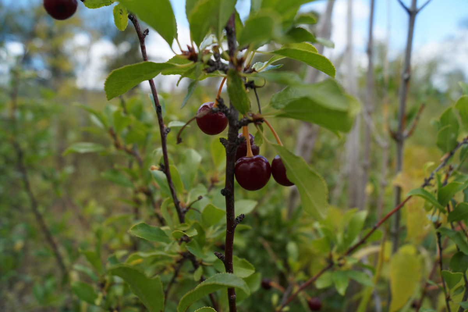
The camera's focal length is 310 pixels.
**How far is the serrated green leaf at (305, 182) from me, looking through this camera?
a) 229 millimetres
b) 122 millimetres
c) 65 millimetres
d) 431 millimetres**
b

**What does the serrated green leaf at (305, 182) measure lengthwise?
a) 3 millimetres
b) 7 millimetres
c) 16 millimetres
d) 34 millimetres**
d

**What's the 3D distance the serrated green leaf at (305, 182) to the green leaf at (317, 105)?
a) 31 millimetres
b) 6 millimetres
c) 14 millimetres**
a

**Along the viewing direction, how far away is the green leaf at (317, 105)?
a) 69 millimetres
b) 181 millimetres
c) 112 millimetres
d) 43 millimetres**
c

